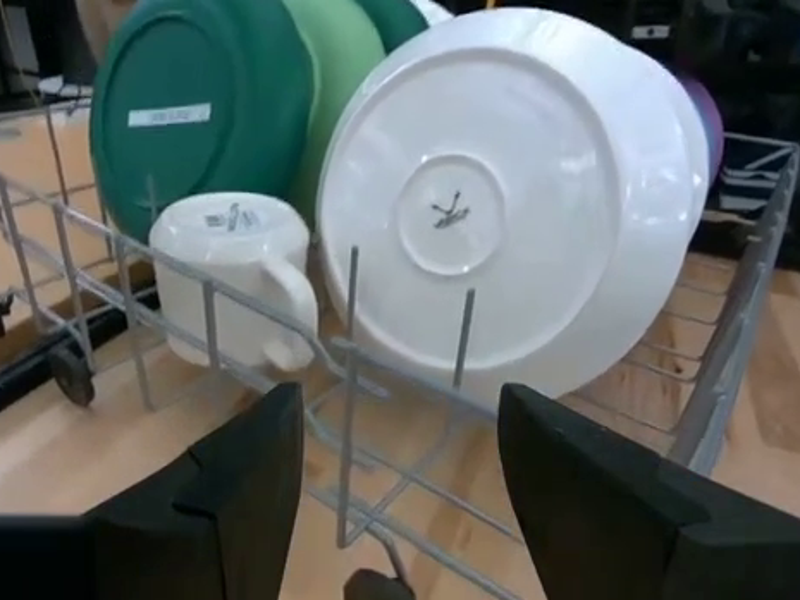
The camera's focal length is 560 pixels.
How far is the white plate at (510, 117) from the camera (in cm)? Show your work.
Real size ~ 20.1 cm
Opposite edges: (341, 117), (672, 282)
Size in the image = sqrt((672 - 341)**2 + (282 - 117)**2) = 370 px
Depth = focal length * real size / size in the image = 560 * 20.1 / 370 = 30.4 cm
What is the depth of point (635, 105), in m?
0.26
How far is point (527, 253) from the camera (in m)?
0.28
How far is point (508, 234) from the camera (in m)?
0.28
